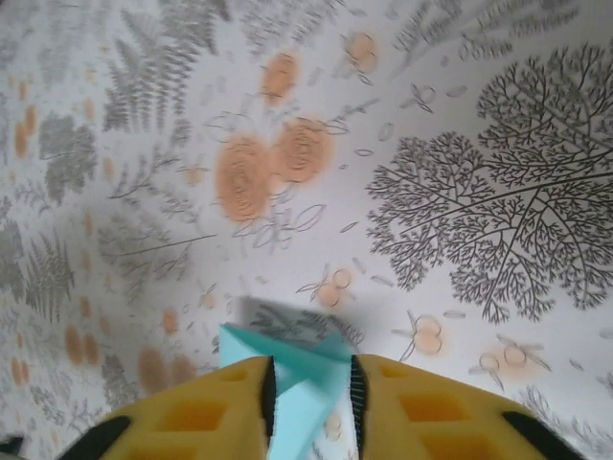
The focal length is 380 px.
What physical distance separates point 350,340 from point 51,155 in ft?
1.17

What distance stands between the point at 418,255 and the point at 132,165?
0.720 ft

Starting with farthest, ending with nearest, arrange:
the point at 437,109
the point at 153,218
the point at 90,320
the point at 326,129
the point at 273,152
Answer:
the point at 90,320 > the point at 153,218 > the point at 273,152 > the point at 326,129 > the point at 437,109

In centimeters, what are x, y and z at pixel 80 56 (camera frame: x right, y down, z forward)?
(-19.0, -14.5, 30.8)

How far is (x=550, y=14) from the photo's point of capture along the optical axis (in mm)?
113

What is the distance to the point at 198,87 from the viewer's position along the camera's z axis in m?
0.22

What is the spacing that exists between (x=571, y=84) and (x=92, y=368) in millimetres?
400

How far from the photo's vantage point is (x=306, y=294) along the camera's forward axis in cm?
18.0

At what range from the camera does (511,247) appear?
12.5cm

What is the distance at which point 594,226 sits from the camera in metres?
0.11

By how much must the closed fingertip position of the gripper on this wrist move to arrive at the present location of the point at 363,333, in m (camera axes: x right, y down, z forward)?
(0.022, 0.009, 0.069)

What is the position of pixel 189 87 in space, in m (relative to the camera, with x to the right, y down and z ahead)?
(-0.072, -0.085, 0.224)

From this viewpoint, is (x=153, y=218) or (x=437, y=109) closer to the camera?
(x=437, y=109)

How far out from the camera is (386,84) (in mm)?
147

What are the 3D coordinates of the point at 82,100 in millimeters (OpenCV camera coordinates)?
(-192, -110, 313)

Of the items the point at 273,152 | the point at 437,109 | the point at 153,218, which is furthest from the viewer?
the point at 153,218

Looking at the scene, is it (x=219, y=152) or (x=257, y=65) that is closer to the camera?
(x=257, y=65)

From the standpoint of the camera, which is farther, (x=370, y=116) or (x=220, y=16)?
(x=220, y=16)

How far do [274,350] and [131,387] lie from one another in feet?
0.62

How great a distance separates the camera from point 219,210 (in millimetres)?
215

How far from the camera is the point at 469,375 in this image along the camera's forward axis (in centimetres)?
13.6

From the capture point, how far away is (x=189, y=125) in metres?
0.23

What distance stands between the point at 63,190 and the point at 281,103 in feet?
0.92

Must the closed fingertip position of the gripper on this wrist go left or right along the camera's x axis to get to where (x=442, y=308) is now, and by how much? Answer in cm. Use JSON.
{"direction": "right", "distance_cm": 4.9}

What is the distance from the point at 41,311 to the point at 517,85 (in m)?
0.49

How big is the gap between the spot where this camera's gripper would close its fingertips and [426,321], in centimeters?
6.8

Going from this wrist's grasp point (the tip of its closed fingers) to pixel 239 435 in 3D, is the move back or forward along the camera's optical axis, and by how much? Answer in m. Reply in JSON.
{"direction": "back", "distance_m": 0.035}
